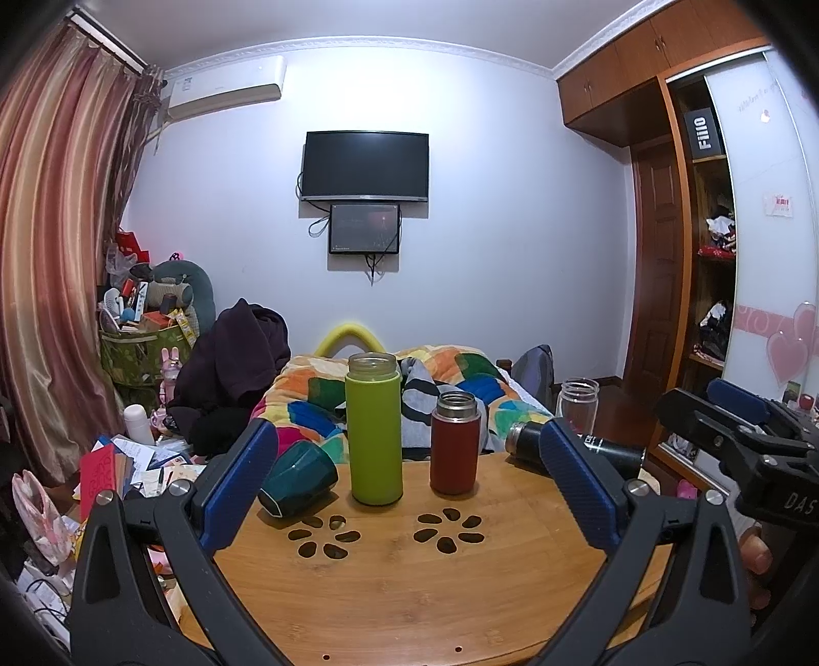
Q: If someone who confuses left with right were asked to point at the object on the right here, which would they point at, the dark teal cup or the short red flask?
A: the dark teal cup
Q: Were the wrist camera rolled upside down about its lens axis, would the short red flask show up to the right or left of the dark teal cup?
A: left
